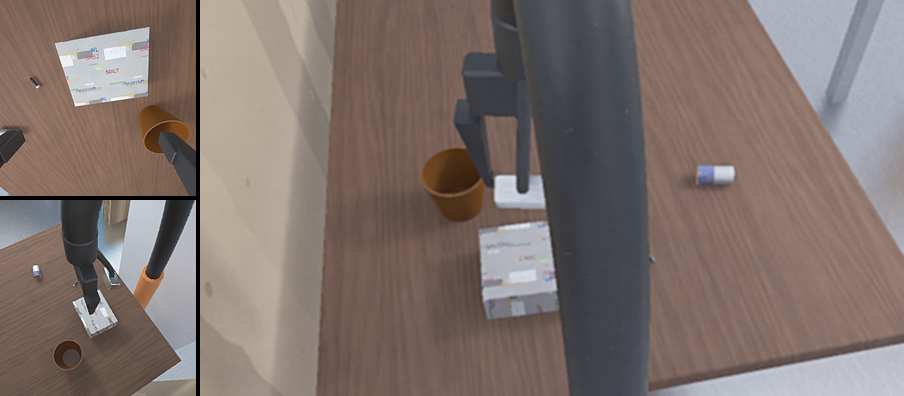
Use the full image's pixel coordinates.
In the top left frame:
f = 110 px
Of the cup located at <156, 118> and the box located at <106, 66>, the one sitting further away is the cup.
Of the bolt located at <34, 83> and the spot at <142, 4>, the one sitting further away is the bolt located at <34, 83>.
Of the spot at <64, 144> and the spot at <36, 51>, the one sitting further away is the spot at <64, 144>.
